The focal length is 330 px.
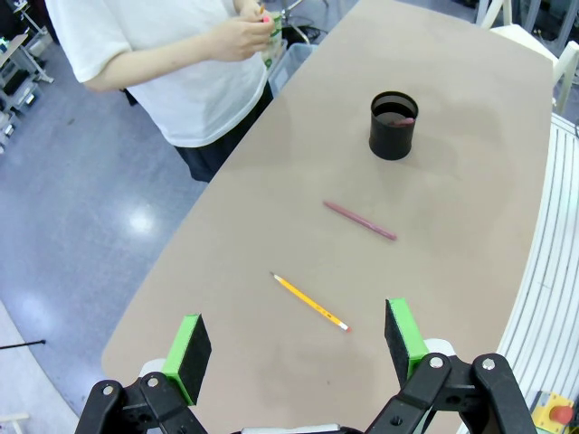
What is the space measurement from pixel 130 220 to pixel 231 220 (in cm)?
150.7

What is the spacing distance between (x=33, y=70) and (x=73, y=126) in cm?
183.9

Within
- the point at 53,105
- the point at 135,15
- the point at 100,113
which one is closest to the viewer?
the point at 135,15

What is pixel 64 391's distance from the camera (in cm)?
146.6

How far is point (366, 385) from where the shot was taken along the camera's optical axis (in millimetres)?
447

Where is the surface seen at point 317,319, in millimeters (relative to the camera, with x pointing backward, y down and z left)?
(-502, 153, -40)

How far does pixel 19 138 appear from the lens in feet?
8.368

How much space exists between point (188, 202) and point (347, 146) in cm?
137.0

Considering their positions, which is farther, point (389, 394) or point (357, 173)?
point (357, 173)

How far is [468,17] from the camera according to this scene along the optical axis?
2.082m

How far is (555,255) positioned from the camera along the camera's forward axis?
0.575 m

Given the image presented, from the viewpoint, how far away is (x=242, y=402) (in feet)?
1.531

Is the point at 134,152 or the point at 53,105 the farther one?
the point at 53,105

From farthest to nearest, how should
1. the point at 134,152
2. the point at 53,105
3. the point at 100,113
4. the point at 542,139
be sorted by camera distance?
the point at 53,105
the point at 100,113
the point at 134,152
the point at 542,139

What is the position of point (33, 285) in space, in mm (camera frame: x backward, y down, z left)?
(-1797, 444, 1834)

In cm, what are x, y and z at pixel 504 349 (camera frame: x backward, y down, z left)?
(-53.4, 25.7, -43.2)

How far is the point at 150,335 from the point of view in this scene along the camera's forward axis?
0.535 metres

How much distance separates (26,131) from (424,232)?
377.6cm

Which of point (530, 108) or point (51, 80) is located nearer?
point (530, 108)

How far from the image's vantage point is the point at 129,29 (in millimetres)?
503

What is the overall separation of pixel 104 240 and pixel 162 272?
1534 millimetres

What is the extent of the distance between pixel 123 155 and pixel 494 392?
93.96 inches

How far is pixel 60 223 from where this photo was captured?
1.948m
